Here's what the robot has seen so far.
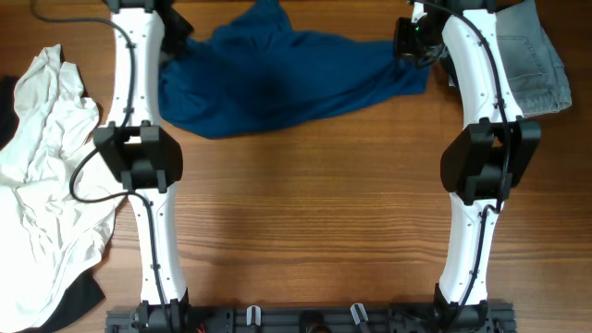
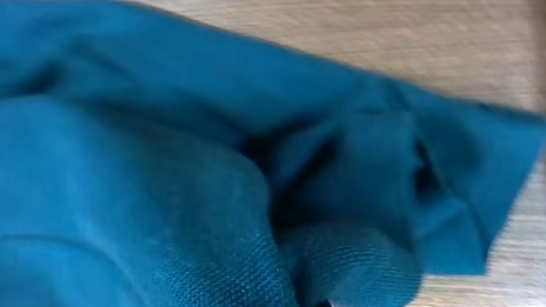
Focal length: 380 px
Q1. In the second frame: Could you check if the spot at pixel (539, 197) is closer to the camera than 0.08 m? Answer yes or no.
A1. No

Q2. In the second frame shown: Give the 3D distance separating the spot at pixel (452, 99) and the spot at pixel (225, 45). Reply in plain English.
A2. Best guess: 0.122 m.

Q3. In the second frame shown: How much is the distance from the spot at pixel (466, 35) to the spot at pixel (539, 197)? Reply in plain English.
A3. Around 0.090 m.

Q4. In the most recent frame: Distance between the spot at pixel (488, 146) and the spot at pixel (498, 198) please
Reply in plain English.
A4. Roughly 0.027 m.

